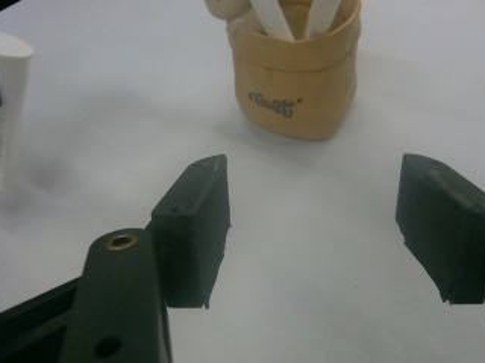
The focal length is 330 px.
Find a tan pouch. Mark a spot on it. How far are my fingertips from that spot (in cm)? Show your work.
Where the fingertips would meet: at (316, 200), depth ≈ 11.2 cm
Tan pouch: at (294, 74), depth ≈ 18.2 cm
Ahead = object depth - fingertip depth = 18.2 - 11.2 = 7.0 cm
Right of the fingertips ≈ -0.6 cm
Down from the fingertips ≈ -6.6 cm
Total distance = √(ahead² + right² + down²) = √(7.0² + (-0.6)² + (-6.6)²) = 9.6 cm
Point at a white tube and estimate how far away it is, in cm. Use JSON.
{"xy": [2, 49], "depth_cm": 15.7}
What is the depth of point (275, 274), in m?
0.176
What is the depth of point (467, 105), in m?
0.233
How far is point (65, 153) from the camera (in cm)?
24.8
